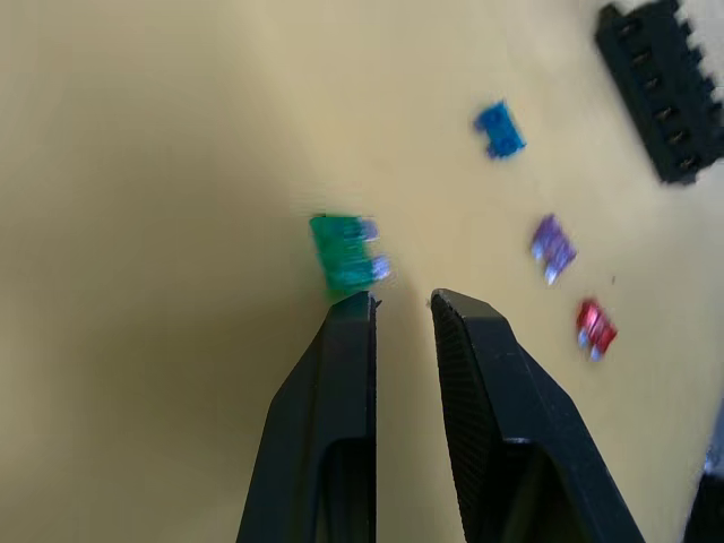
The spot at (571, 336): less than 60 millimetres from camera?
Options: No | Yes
No
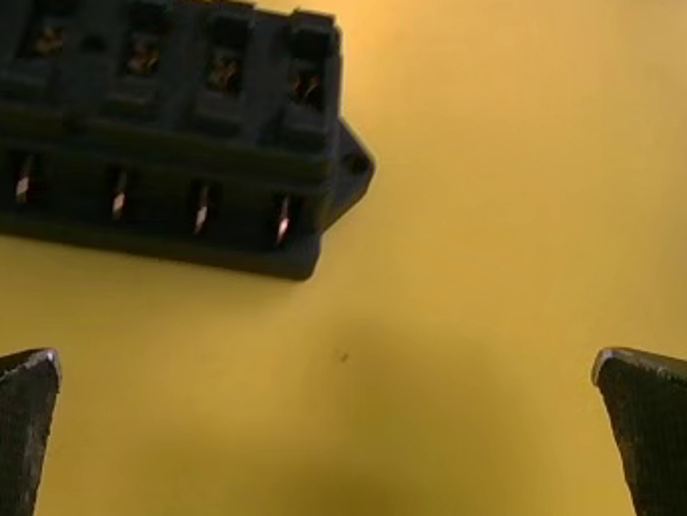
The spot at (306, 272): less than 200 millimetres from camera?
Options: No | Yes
Yes
